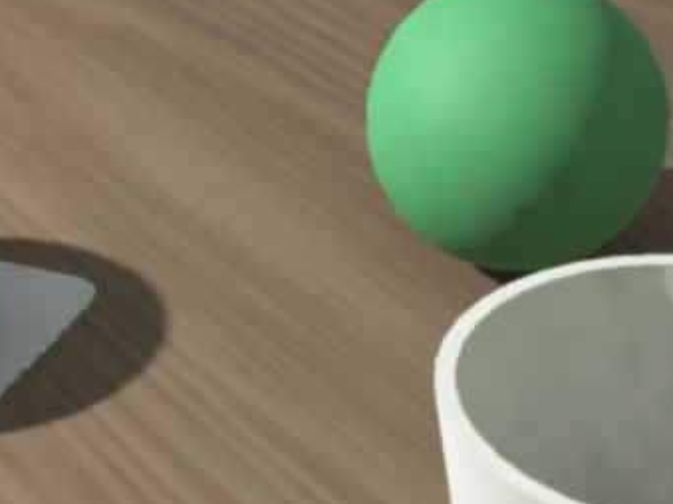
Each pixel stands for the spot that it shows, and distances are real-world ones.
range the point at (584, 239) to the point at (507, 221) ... 21 mm
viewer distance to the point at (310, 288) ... 503 mm
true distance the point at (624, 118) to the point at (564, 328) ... 133 mm
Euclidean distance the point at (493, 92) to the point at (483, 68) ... 6 mm
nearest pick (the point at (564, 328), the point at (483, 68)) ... the point at (564, 328)
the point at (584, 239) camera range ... 485 mm
